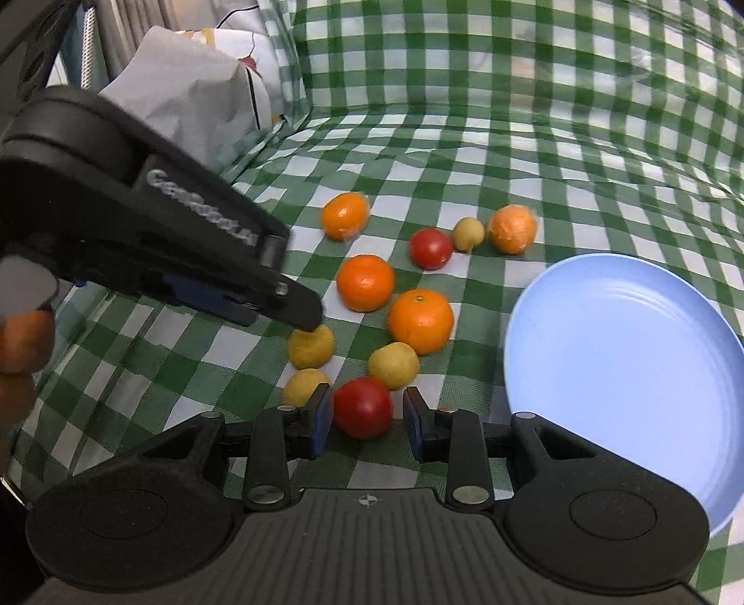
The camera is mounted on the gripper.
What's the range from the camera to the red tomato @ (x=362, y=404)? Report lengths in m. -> 0.157 metres.
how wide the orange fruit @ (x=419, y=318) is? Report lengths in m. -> 0.038 metres.
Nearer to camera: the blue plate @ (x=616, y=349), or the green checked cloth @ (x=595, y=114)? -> The blue plate.
